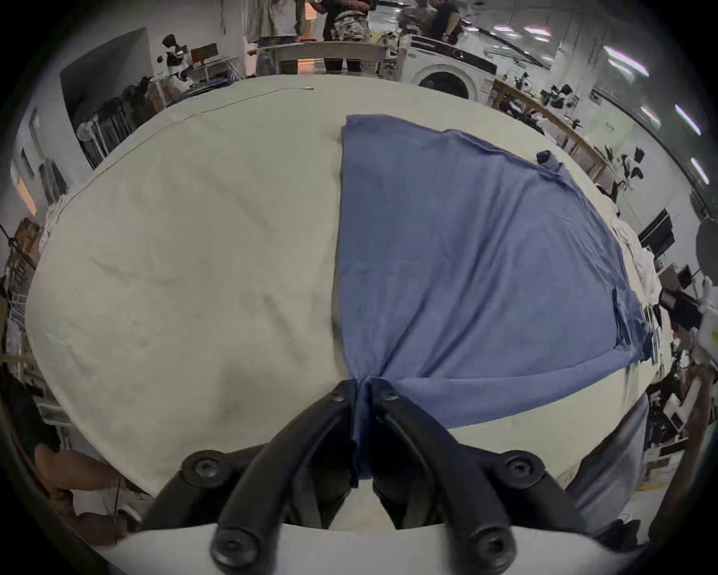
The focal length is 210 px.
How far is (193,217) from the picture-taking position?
0.161 metres

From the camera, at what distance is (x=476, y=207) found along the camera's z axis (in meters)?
0.216

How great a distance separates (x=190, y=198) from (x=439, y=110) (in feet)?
1.798

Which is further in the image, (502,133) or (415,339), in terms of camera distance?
(502,133)

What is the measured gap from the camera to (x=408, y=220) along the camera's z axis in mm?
197

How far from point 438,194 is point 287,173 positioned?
0.167 m

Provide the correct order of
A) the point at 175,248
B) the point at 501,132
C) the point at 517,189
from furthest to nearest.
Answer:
the point at 501,132, the point at 517,189, the point at 175,248

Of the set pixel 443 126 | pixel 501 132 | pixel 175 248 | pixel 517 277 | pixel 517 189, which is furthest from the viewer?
pixel 501 132

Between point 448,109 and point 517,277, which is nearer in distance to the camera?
point 517,277

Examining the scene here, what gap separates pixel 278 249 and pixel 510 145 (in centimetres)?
56.9

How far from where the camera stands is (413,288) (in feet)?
0.575

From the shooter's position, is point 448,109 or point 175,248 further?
point 448,109

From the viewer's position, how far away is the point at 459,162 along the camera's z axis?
249 millimetres

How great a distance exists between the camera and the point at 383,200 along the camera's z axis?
201 mm

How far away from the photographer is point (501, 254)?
8.01 inches

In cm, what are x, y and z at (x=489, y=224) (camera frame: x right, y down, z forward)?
(15.2, -7.4, 21.2)

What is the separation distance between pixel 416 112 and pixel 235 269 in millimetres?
452

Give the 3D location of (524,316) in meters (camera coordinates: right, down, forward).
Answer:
(0.181, 0.032, 0.187)

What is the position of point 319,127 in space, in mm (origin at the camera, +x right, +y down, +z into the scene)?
(-59, -236, 252)

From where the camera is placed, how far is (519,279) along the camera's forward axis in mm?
201

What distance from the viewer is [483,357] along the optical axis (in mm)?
167

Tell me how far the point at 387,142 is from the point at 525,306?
269mm

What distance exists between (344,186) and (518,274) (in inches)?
8.55
